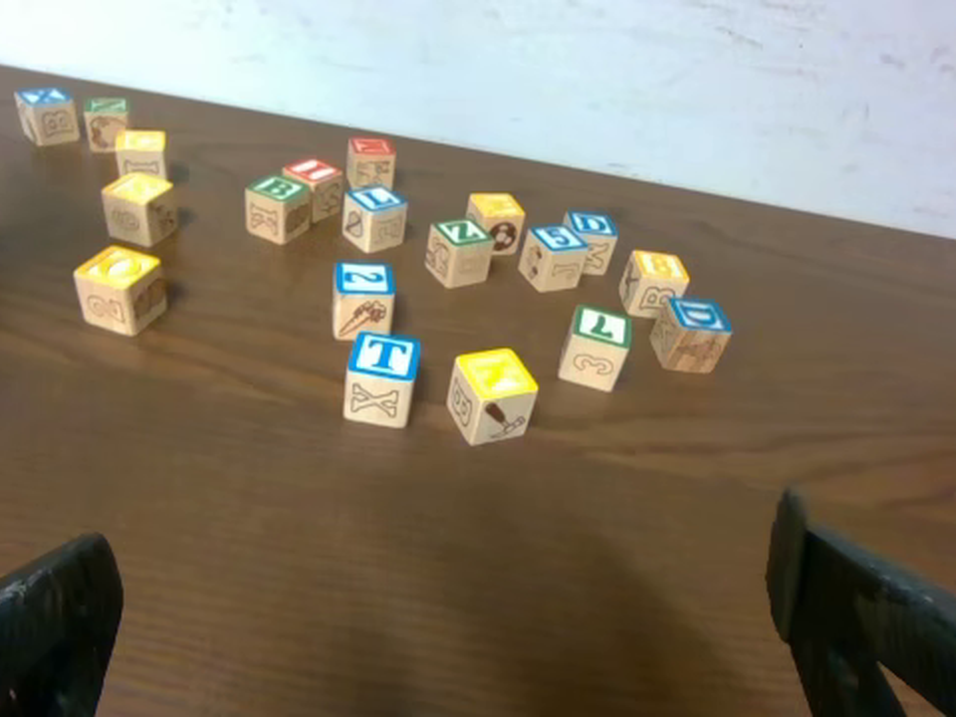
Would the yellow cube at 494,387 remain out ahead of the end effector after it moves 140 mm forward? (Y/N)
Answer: Y
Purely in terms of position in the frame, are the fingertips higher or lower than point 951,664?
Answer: higher
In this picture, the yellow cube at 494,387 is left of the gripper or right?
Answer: right
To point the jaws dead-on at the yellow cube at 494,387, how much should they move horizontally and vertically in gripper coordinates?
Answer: right: 24 mm; down: 60 mm
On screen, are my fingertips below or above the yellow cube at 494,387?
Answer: below
